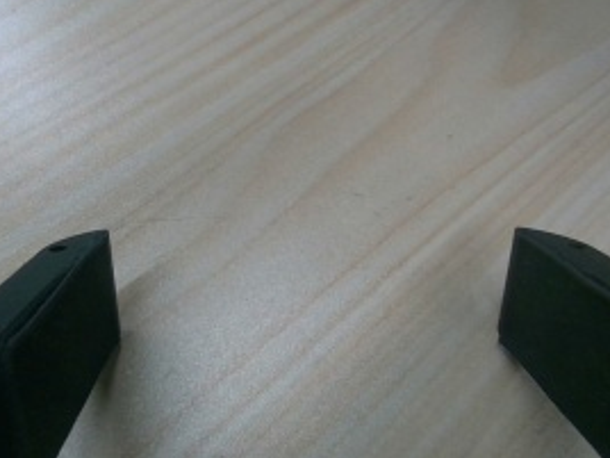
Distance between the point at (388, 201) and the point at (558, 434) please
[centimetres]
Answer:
5.8 centimetres.
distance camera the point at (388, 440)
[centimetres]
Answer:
9.4 centimetres.
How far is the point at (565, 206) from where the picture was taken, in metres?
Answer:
0.122 metres.
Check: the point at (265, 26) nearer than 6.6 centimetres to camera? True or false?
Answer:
False.
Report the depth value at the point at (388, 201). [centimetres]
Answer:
12.0 centimetres.
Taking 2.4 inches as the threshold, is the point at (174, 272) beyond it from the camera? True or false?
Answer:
True.
